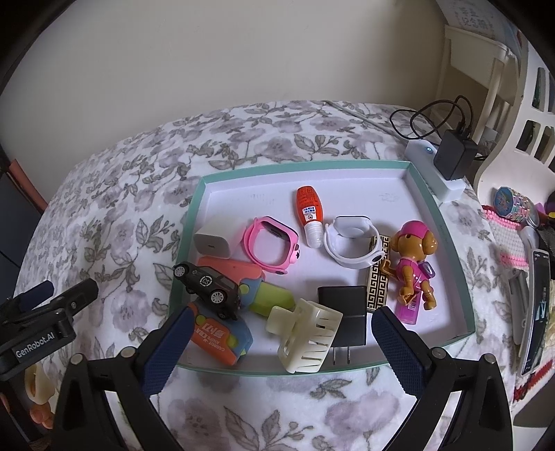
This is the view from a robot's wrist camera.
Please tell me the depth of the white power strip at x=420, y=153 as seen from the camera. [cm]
approx. 25.4 cm

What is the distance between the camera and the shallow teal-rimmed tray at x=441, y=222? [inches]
approx. 7.6 in

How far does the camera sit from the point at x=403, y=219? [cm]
approx. 22.7 cm

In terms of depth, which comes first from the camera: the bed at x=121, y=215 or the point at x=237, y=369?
the point at x=237, y=369

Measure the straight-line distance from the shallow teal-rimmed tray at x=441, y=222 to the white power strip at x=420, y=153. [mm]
approx. 133 mm

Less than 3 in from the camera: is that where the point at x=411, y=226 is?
no

